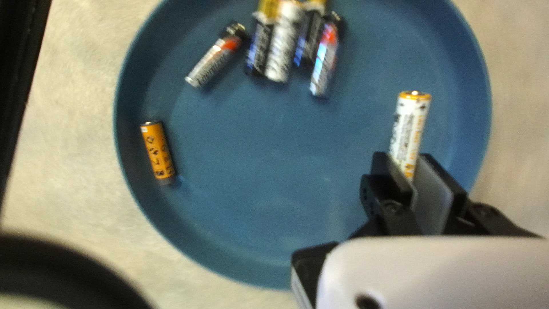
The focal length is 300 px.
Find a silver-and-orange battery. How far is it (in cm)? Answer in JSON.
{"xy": [213, 60], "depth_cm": 19.4}
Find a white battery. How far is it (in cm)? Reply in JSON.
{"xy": [409, 129], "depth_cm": 13.5}
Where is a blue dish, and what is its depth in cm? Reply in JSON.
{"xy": [257, 172], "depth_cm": 23.8}
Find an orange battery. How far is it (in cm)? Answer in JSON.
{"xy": [157, 152], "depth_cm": 21.9}
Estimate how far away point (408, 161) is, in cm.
13.8
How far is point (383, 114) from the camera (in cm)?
21.7
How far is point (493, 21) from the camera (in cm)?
19.6
